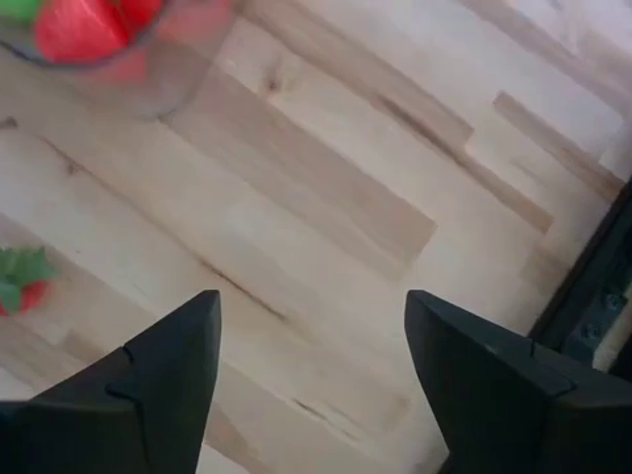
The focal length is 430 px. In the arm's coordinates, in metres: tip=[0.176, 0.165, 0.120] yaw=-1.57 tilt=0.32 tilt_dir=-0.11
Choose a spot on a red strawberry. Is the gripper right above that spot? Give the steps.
Red strawberry: at (82, 33)
Going straight down, the gripper lands at: (293, 259)
Gap right in the image ≈ -0.099 m
Gap up in the image ≈ 0.106 m
Image right, in the arm's axes = (cos(yaw), sin(yaw)) = (cos(-1.57), sin(-1.57)) = (0.001, -1.000)
Image up, in the arm's axes = (-sin(yaw), cos(yaw)) = (1.000, 0.001)
Move = gap right × image right + gap up × image up = -0.099 × (0.001, -1.000) + 0.106 × (1.000, 0.001) = (0.106, 0.099) m
Goal = tip + move = (0.176, 0.165) + (0.106, 0.099) = (0.282, 0.264) m
Length of the move = √(0.106² + 0.099²) = 0.145 m
Lined up (within 0.02 m)? 0.145 ≥ 0.02, so no
